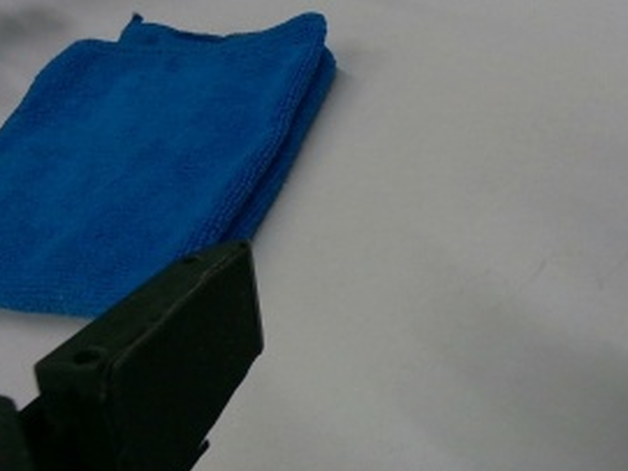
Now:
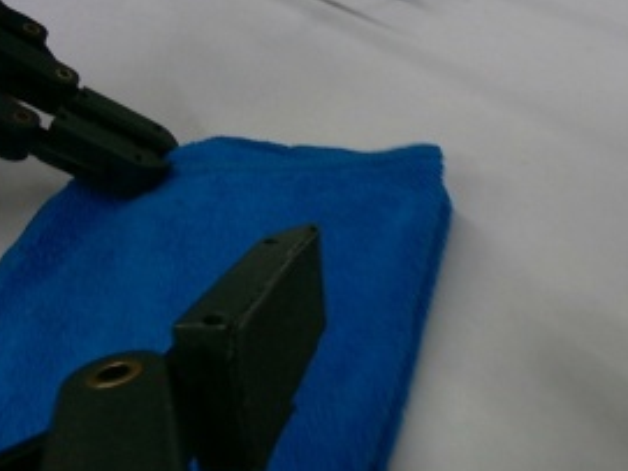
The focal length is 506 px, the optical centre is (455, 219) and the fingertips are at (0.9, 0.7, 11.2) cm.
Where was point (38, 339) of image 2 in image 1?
[31, 162]
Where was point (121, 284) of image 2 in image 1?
[93, 128]
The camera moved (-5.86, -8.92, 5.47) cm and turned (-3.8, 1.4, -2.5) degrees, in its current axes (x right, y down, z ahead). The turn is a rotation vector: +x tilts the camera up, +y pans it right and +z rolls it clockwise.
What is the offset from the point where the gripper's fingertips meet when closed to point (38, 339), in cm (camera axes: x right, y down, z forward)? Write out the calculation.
Same point in image 1: (31, 162)
Lens distortion: small
Corrected for the turn = (31, 162) rotated by (3.8, -1.4, 2.5) degrees = (8, 107)
Parallax in y = 107 - 339 = -232 px
Pixels from centre = 107 - 219 = -112 px
Depth = (focal length * move down - pixels from centre * move ahead) / parallax = (506 * (-8.92) - (-112) * 5.47) / (-232) = (-4513.52 - (-612.64)) / (-232) = -3900.88 / (-232) = 16.8 cm
Right of the camera: about -14.0 cm
Down from the camera: about 4.0 cm
From the fingertips = (right, down, depth) - fingertips = (-14.0, 4.0, 16.8) - (0.9, 0.7, 11.2) = (-14.9, 3.3, 5.6) cm
Between the fingers? no
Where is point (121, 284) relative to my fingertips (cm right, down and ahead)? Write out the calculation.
Same point in image 1: (93, 128)
Lens distortion: small
Corrected for the turn = (93, 128) rotated by (3.8, -1.4, 2.5) degrees = (73, 74)
Parallax in y = 74 - 284 = -210 px
Pixels from centre = 74 - 219 = -145 px
Depth = (focal length * move down - pixels from centre * move ahead) / parallax = (506 * (-8.92) - (-145) * 5.47) / (-210) = (-4513.52 - (-793.15)) / (-210) = -3720.37 / (-210) = 17.7 cm
Right of the camera = (x - centre x) * depth / focal length = (121 - 455) * 17.7 / 506 = -11.7 cm
Down from the camera = (y - centre y) * depth / focal length = (284 - 219) * 17.7 / 506 = 2.3 cm
From the fingertips = (right, down, depth) - fingertips = (-11.7, 2.3, 17.7) - (0.9, 0.7, 11.2) = (-12.6, 1.6, 6.5) cm
Between the fingers? no
